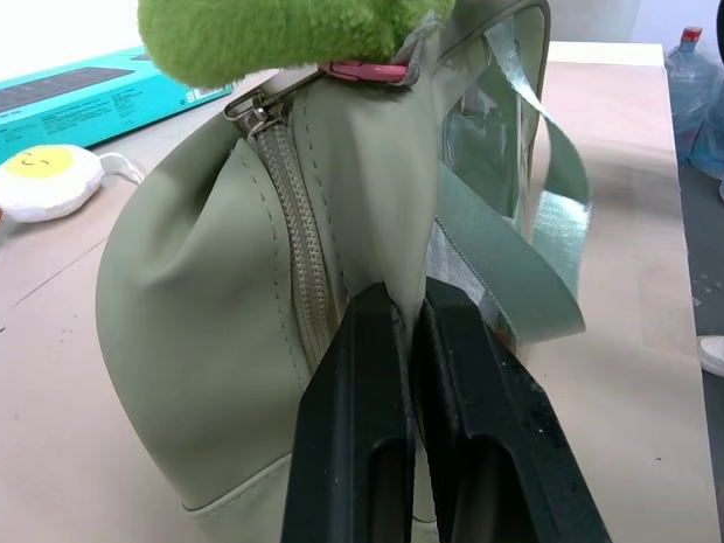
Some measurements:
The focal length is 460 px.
> What's the camera's distance to the spot at pixel [145, 277], in centimeters? No need to be exact.
Approximately 10cm.
> Any idea how far the spot at pixel [145, 277] is from the spot at pixel [29, 222], in centimeters? No need to be exact.
I get 33cm.
> In terms of distance to the camera, which is greater: the spot at pixel [27, 478] or the spot at pixel [411, 157]?
The spot at pixel [27, 478] is the more distant one.
> What's nearer the camera in this picture, the spot at pixel [613, 105] or the spot at pixel [459, 56]?
The spot at pixel [459, 56] is closer to the camera.
